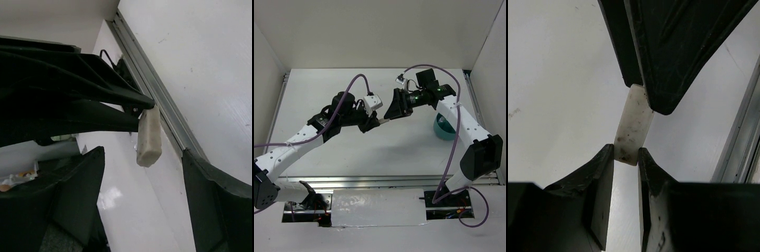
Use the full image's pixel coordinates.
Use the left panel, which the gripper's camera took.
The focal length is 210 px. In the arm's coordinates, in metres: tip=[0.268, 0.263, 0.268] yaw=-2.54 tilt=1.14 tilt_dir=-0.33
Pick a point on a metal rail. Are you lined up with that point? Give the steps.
Metal rail: at (159, 97)
Where the gripper would land, going straight down: (142, 150)
Offset right in the picture ~ -0.284 m (measured in the arm's xy plane; from this camera angle, the point appears right of the landing spot)
Offset up in the picture ~ 0.068 m
Picture right, in the arm's axes = (cos(yaw), sin(yaw)) = (cos(-2.54), sin(-2.54)) = (-0.824, -0.566)
Picture up, in the arm's axes = (-sin(yaw), cos(yaw)) = (0.566, -0.824)
Move = offset right * picture right + offset up * picture up = -0.284 * (-0.824, -0.566) + 0.068 * (0.566, -0.824) = (0.273, 0.105) m
New position = tip + move = (0.268, 0.263) + (0.273, 0.105) = (0.541, 0.368) m
Length of the move = sqrt(0.273**2 + 0.105**2) = 0.292 m
Lined up (within 0.02 m)? 0.292 >= 0.02, so no
